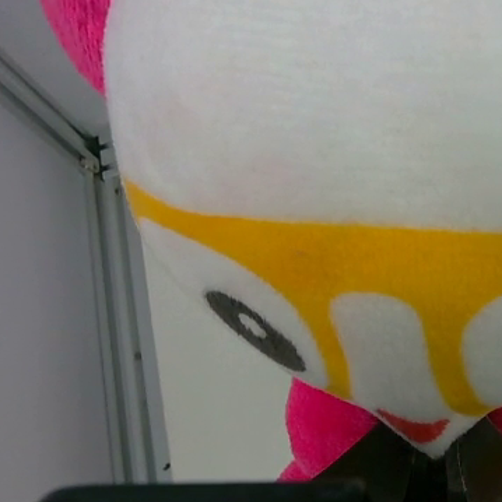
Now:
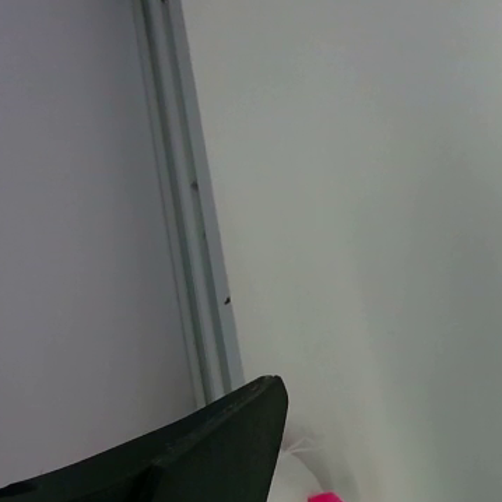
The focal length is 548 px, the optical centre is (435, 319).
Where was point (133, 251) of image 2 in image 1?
[71, 422]
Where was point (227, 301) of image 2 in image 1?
[167, 465]
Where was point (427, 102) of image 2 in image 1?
hidden
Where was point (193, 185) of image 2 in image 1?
[136, 355]
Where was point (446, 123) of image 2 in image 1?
hidden
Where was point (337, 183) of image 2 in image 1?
hidden
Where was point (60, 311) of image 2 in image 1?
out of view
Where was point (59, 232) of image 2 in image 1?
[0, 410]
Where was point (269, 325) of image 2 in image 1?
hidden
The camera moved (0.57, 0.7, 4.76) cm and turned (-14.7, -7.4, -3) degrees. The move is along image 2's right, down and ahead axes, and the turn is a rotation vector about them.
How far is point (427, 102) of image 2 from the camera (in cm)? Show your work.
In image 1: hidden, so can't triangulate
Estimated depth ≈ 45.5 cm
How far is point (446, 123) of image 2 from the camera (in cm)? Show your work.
In image 1: hidden, so can't triangulate
Estimated depth ≈ 45.0 cm
